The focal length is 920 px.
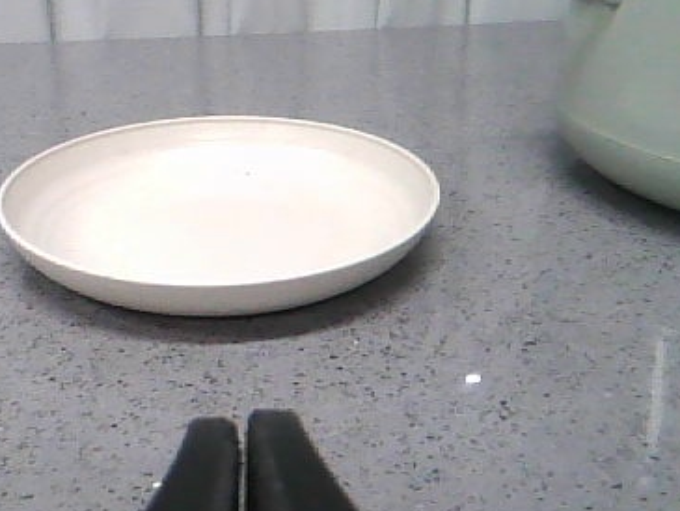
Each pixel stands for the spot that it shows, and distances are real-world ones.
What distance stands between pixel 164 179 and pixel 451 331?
0.596 ft

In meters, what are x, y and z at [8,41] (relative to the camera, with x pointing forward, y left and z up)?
(0.781, 0.290, 0.188)

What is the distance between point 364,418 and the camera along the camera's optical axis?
0.303m

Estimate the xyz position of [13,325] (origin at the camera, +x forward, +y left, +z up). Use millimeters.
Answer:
(347, 127, -27)

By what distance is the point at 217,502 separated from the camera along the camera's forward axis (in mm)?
91

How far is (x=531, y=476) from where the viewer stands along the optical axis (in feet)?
0.927

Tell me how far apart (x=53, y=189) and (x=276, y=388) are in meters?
0.180

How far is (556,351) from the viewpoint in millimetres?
346

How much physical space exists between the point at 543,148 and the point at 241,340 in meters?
0.267

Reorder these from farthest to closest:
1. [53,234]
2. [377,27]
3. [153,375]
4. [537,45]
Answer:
[377,27] → [537,45] → [53,234] → [153,375]

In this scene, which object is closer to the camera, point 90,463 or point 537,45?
point 90,463

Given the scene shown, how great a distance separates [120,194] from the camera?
0.443 m

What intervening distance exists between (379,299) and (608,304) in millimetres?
89

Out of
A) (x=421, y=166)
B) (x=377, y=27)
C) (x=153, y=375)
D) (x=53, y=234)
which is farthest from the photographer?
(x=377, y=27)

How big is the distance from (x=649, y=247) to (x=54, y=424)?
0.887 ft

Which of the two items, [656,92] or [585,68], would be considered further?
[585,68]

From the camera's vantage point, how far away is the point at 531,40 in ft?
2.593

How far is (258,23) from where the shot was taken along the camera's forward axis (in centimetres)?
81.3

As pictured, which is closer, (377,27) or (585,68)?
(585,68)

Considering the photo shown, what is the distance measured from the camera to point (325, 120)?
58.6 cm

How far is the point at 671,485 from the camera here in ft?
0.924

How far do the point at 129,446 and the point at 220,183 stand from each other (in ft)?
0.673

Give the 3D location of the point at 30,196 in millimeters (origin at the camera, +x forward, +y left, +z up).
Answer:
(413, 143, 27)
